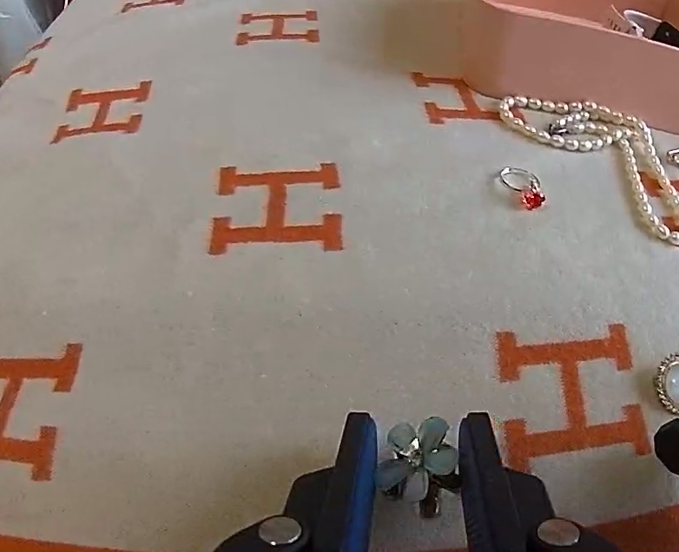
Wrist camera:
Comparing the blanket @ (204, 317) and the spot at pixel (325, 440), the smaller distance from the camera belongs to the spot at pixel (325, 440).
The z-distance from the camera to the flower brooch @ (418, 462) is 0.124m.
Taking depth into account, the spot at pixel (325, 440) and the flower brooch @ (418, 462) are 0.026m apart.
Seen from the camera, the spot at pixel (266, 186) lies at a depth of 0.196m.
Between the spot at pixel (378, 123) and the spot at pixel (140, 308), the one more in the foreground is the spot at pixel (140, 308).
